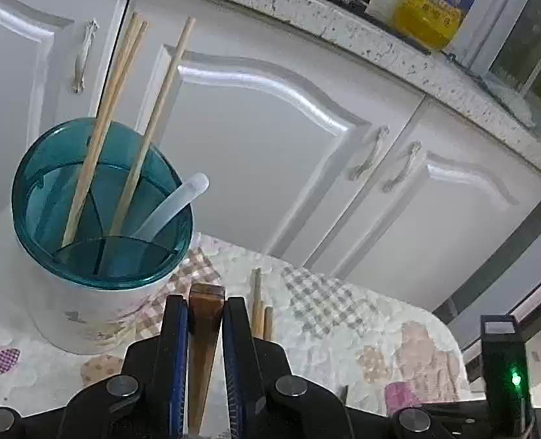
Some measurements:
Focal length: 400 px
Looking at the spot at pixel x=160, y=176 and the spot at pixel x=25, y=161, what sits nearer the lens is the spot at pixel x=25, y=161.
Looking at the spot at pixel x=436, y=83 and the spot at pixel x=241, y=284, what sits nearer the lens is the spot at pixel x=241, y=284.
The Euclidean distance from the spot at pixel x=241, y=284 to the spot at pixel x=160, y=176 measures 6.7 inches.
In this image, the depth of the spot at pixel x=316, y=29 is roughly 18.1 inches.
As far as I can tell, the spot at pixel x=39, y=64 is 17.8 inches from the camera.
The spot at pixel x=39, y=64 and the spot at pixel x=207, y=250 are 13.6 inches apart.
